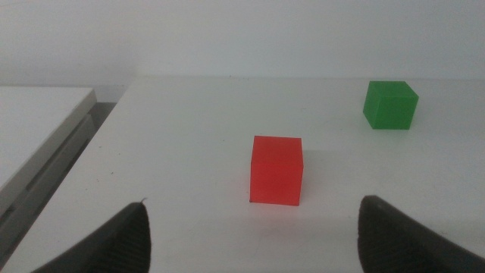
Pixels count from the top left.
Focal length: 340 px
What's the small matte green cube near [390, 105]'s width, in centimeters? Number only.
7
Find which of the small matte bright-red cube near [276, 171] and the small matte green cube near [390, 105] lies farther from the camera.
small matte green cube
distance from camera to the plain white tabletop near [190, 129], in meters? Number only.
0.48
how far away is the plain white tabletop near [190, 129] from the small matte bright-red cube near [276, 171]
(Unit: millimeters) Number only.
187
